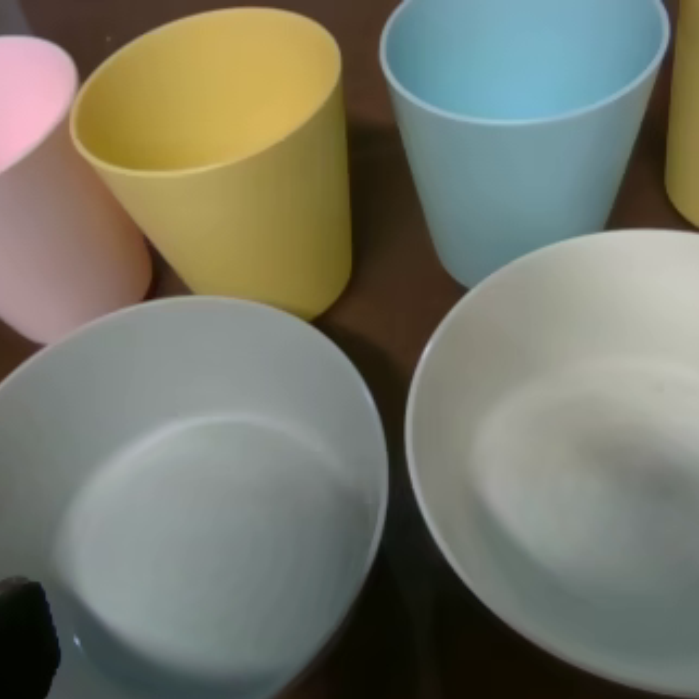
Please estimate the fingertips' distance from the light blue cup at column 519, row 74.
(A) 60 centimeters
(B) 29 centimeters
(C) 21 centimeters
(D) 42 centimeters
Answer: C
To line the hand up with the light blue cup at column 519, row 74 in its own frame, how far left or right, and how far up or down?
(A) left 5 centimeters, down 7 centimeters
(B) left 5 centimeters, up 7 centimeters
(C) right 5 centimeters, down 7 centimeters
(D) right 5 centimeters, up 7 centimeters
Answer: D
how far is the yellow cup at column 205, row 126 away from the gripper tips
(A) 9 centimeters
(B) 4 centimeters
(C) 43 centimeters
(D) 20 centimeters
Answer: D
